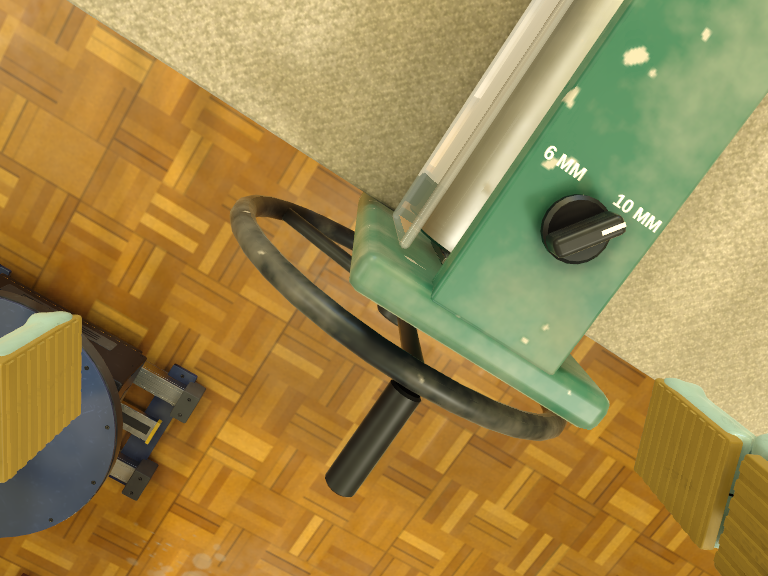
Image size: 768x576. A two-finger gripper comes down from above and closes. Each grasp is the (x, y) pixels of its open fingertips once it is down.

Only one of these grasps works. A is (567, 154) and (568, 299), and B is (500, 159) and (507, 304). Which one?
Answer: A

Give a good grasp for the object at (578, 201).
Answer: [[501, 221], [649, 235]]

